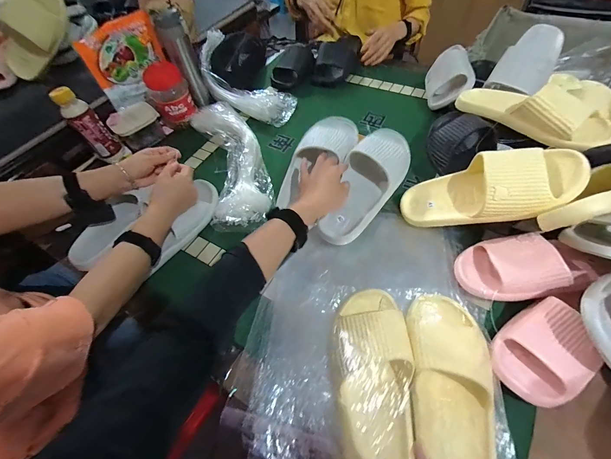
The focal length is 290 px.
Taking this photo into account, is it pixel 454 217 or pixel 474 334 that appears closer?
pixel 474 334

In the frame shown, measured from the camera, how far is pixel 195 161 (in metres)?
0.687

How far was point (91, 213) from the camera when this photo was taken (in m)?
0.562

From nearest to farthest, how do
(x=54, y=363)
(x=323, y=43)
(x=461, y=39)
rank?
(x=54, y=363)
(x=323, y=43)
(x=461, y=39)

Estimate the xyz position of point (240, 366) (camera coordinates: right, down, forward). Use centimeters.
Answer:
(-9.1, 19.1, 41.2)

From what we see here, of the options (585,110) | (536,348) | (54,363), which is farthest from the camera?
(585,110)

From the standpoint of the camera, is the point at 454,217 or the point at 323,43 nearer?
the point at 454,217

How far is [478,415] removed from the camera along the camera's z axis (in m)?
0.348

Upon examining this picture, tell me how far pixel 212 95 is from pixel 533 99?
2.427 feet

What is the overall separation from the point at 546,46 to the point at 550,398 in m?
0.693

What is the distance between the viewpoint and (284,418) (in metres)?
0.389

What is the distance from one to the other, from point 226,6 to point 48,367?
41.98 inches

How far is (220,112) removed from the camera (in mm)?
717

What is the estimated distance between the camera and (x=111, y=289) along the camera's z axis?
425 mm

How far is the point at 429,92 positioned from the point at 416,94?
0.070 m

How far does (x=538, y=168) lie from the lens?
426 mm

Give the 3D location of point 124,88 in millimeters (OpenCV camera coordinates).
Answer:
(-443, -346, 720)

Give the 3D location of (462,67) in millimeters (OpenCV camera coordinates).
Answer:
(363, -375, 667)

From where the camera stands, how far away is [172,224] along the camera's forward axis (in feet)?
1.761

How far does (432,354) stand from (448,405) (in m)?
0.063

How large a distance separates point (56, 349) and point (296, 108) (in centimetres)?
68.8

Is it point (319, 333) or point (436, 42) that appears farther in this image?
point (436, 42)

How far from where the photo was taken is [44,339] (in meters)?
0.332
